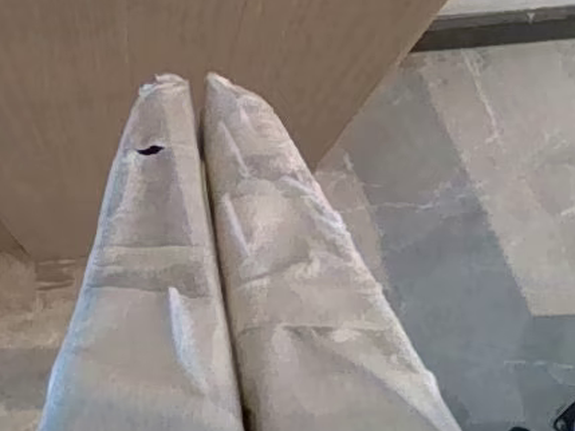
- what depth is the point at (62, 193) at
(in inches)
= 17.7
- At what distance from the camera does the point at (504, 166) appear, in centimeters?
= 74.9
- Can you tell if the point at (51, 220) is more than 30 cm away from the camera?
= Yes
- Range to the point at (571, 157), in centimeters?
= 76.0
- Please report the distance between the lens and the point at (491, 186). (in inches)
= 29.3
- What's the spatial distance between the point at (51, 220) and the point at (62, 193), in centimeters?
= 7.1
